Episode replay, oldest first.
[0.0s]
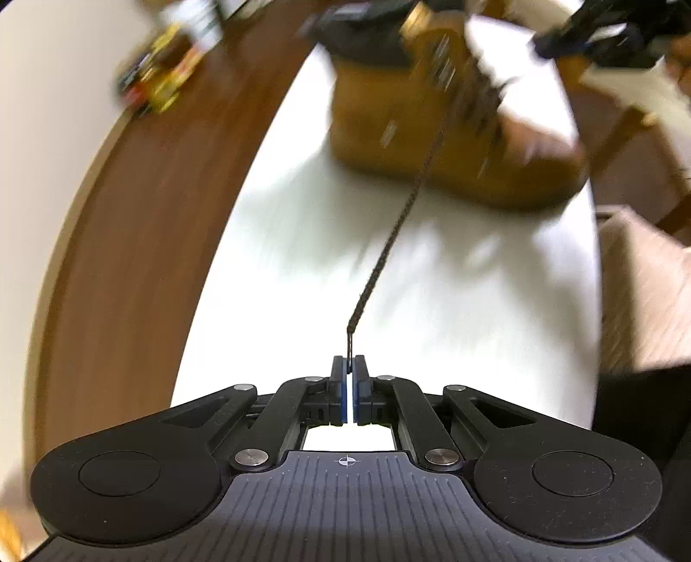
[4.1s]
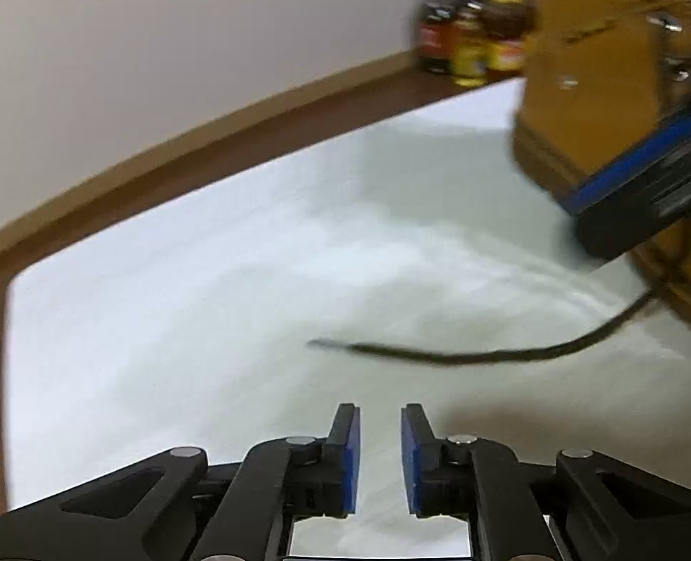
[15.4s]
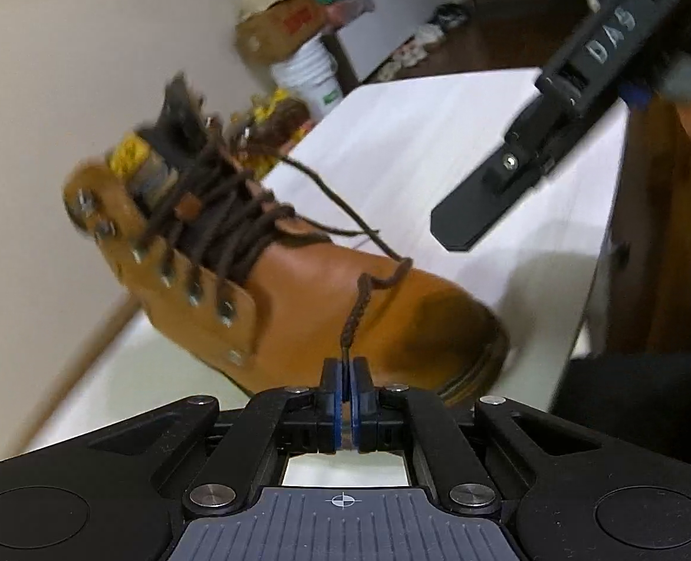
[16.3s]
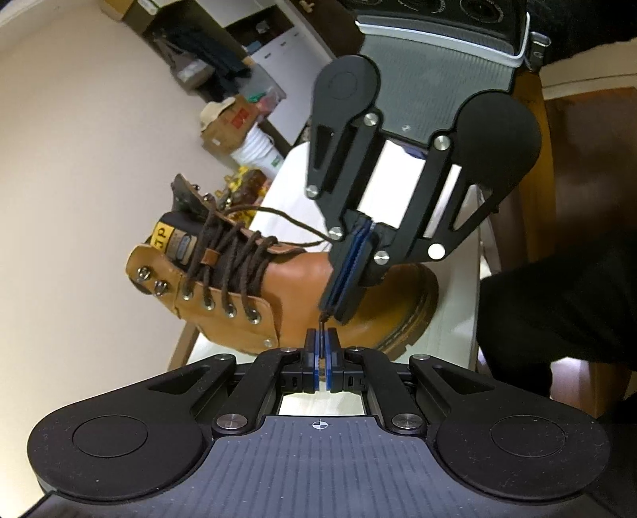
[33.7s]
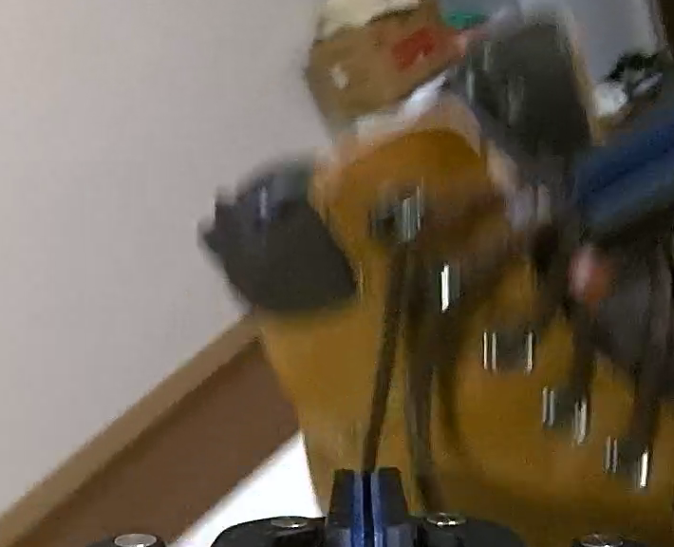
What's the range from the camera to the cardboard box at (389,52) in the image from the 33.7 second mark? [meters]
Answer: 2.177 m
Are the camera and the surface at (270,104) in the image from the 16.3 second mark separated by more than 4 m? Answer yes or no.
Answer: No
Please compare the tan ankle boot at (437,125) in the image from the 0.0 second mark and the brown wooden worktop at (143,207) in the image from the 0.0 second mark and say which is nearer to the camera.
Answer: The tan ankle boot
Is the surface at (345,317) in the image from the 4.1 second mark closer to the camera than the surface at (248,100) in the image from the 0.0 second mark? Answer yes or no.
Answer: Yes
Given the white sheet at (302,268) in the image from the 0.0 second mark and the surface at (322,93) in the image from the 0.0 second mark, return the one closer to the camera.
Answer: The white sheet at (302,268) in the image from the 0.0 second mark
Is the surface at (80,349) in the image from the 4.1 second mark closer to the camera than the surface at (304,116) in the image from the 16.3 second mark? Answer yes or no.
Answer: Yes
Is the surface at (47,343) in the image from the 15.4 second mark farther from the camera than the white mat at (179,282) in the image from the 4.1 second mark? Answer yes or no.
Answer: Yes
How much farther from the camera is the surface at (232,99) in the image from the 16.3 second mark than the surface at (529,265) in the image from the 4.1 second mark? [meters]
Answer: 1.783 m
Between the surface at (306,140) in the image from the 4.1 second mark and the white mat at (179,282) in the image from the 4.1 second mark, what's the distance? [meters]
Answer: 1.580 m
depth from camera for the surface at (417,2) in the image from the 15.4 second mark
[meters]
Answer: 2.777 m
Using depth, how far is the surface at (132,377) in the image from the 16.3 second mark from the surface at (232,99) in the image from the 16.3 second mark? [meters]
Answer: 2.131 m
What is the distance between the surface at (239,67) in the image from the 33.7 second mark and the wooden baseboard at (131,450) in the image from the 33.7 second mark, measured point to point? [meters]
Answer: 1.182 m
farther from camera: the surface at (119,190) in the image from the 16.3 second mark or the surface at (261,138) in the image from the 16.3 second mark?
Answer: The surface at (261,138) in the image from the 16.3 second mark
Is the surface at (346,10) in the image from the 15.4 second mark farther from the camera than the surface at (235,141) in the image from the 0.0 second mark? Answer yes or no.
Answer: Yes
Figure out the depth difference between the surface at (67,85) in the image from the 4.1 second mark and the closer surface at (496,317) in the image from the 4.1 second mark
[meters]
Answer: 1.277 m
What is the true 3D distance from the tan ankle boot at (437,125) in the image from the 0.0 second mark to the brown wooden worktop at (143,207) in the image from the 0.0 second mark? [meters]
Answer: 1.421 m
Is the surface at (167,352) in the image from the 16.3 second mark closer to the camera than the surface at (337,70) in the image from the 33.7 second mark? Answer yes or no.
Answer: Yes
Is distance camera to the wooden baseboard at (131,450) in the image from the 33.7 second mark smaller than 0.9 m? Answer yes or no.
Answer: No
